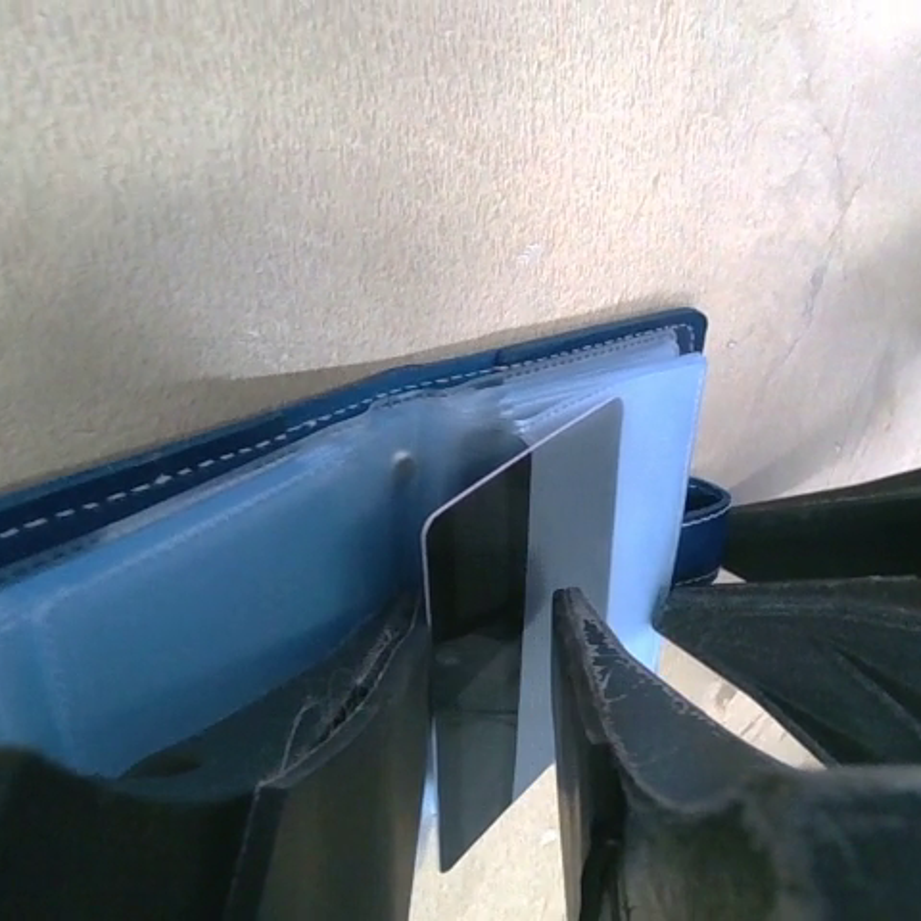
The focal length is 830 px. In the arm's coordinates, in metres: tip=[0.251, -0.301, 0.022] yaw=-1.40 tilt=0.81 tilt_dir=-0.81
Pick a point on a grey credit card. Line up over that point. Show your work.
Grey credit card: pixel (519, 538)
Going straight down, the gripper lands at: (491, 608)
Error right in the image ≈ 0.002 m
Error up in the image ≈ 0.016 m
Image right, in the arm's axes = (cos(yaw), sin(yaw)) = (cos(-1.40), sin(-1.40)) = (0.170, -0.985)
Image up, in the arm's axes = (-sin(yaw), cos(yaw)) = (0.985, 0.170)
Move = error right * image right + error up * image up = 0.002 * (0.170, -0.985) + 0.016 * (0.985, 0.170) = (0.016, 0.001) m
New position = tip + move = (0.251, -0.301) + (0.016, 0.001) = (0.267, -0.300) m
Length of the move = sqrt(0.016^2 + 0.001^2) = 0.016 m
Lined up to begin with (within 0.02 m)? 0.016 < 0.02, so yes
